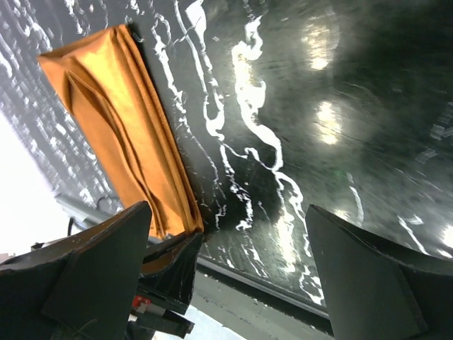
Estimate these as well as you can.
To center on the large orange-brown soft cloth napkin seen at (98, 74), the arm must translate left.
The along-axis distance from the fingertips to the large orange-brown soft cloth napkin works out to 15.4 cm.
